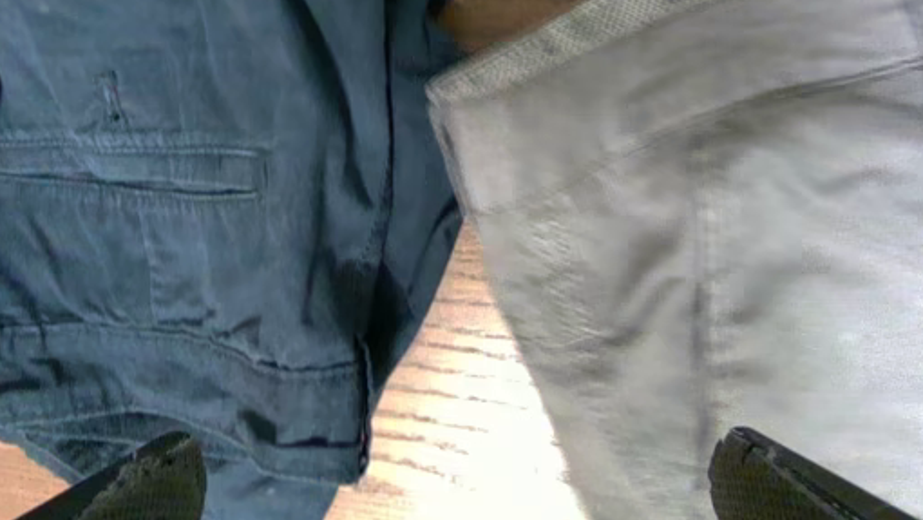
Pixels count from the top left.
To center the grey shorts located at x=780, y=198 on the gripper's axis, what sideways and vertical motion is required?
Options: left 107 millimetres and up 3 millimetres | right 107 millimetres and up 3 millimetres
right 107 millimetres and up 3 millimetres
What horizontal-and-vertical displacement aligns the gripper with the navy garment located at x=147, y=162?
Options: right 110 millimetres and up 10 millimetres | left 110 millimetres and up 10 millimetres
left 110 millimetres and up 10 millimetres
